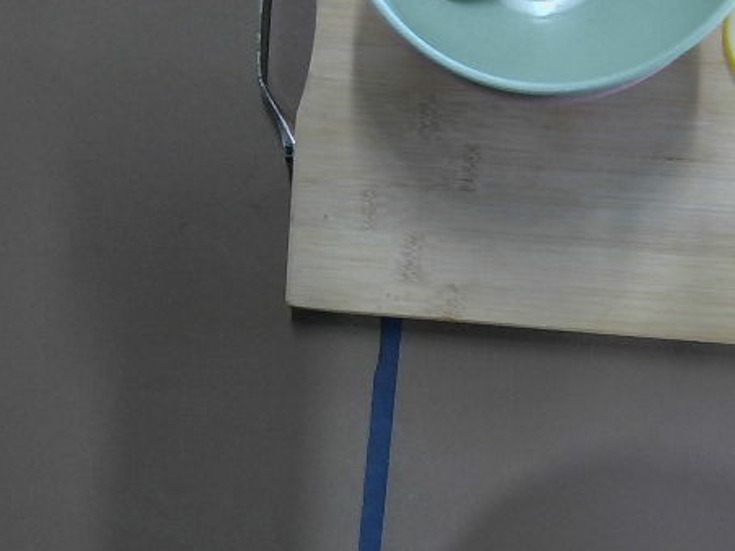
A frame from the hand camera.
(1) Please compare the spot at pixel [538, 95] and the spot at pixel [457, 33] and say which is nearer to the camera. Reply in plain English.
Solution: Between the spot at pixel [538, 95] and the spot at pixel [457, 33], the one more in the foreground is the spot at pixel [538, 95].
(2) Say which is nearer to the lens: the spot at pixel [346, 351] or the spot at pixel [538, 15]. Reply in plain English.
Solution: Of the spot at pixel [346, 351] and the spot at pixel [538, 15], the shallower in depth is the spot at pixel [538, 15].
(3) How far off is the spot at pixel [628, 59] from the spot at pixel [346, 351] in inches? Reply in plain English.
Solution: The distance of the spot at pixel [346, 351] from the spot at pixel [628, 59] is about 6.4 inches.
